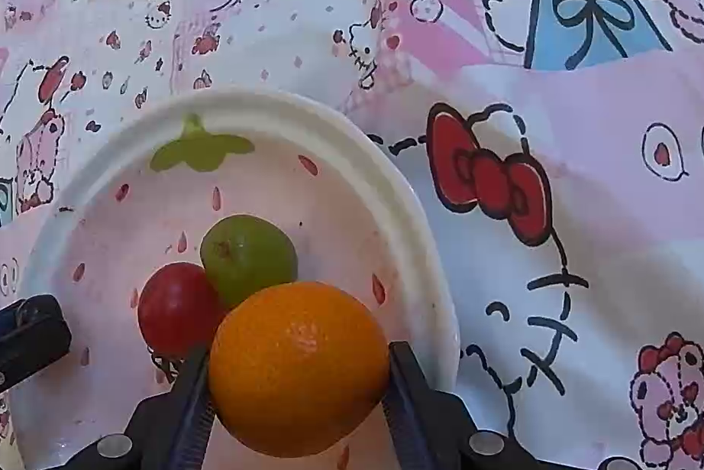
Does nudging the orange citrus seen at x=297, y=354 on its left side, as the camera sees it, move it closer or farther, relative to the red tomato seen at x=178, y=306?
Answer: farther
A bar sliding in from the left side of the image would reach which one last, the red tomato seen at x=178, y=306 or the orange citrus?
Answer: the orange citrus
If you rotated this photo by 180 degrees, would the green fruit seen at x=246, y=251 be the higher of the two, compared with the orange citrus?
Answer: no
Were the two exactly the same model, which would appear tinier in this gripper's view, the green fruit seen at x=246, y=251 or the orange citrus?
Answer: the green fruit
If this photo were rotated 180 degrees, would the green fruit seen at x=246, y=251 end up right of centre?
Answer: yes
